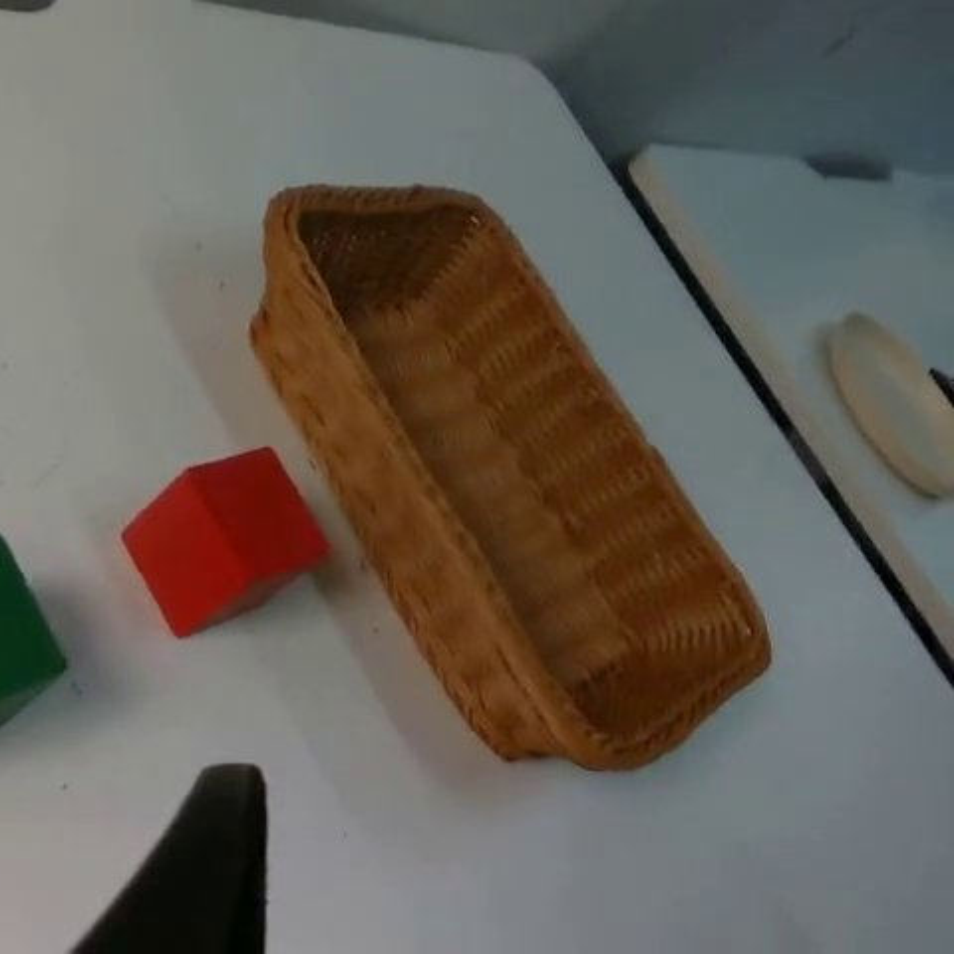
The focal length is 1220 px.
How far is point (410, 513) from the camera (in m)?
0.52
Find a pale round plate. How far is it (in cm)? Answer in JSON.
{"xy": [885, 398], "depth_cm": 114.6}
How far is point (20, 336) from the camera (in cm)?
50.6
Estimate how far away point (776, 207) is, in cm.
127.5
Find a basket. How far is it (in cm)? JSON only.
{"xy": [378, 539], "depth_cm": 55.3}
